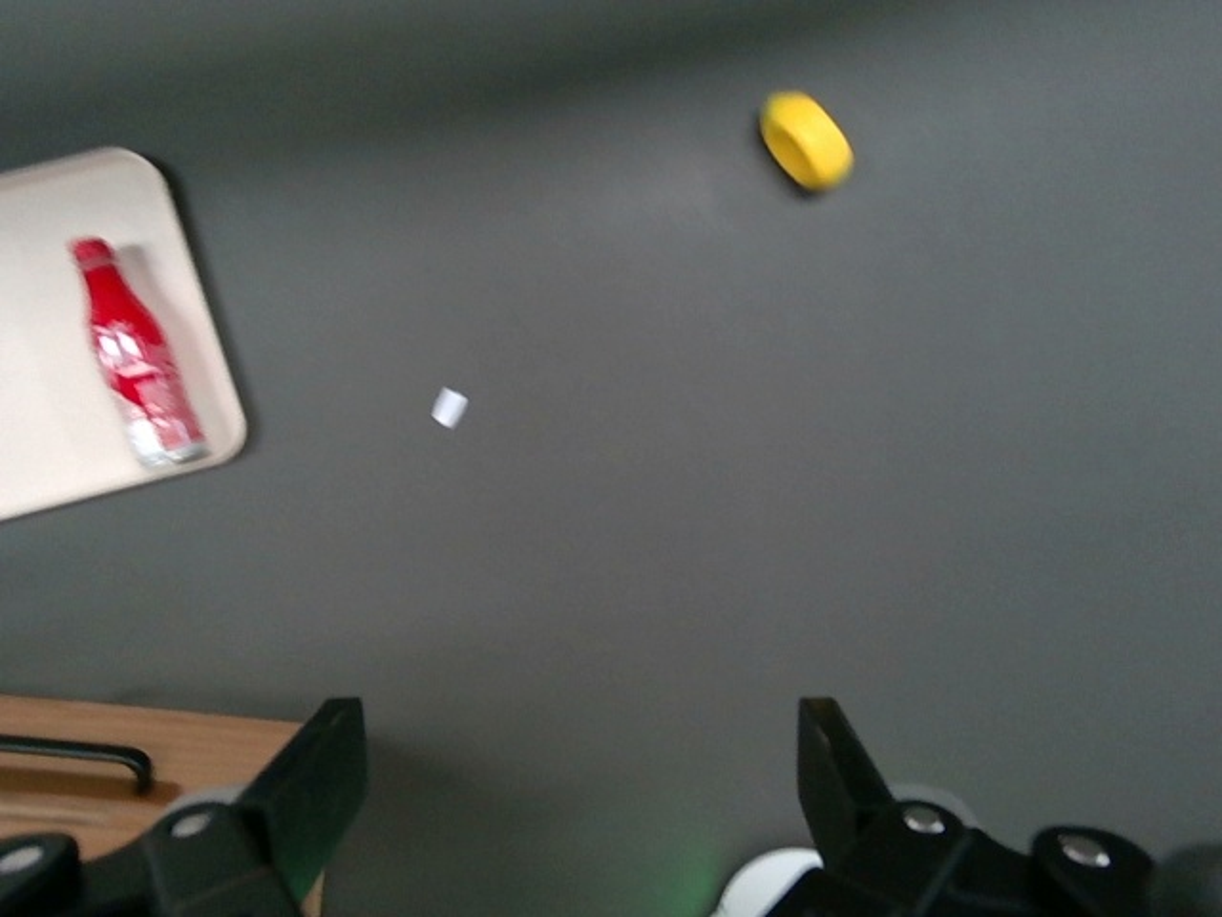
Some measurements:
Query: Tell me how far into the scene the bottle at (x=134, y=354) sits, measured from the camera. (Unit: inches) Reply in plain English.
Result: The bottle at (x=134, y=354) lies at roughly 23.5 inches from the camera.
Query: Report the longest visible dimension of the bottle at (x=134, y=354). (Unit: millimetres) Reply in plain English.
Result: At its longest, the bottle at (x=134, y=354) measures roughly 192 millimetres.
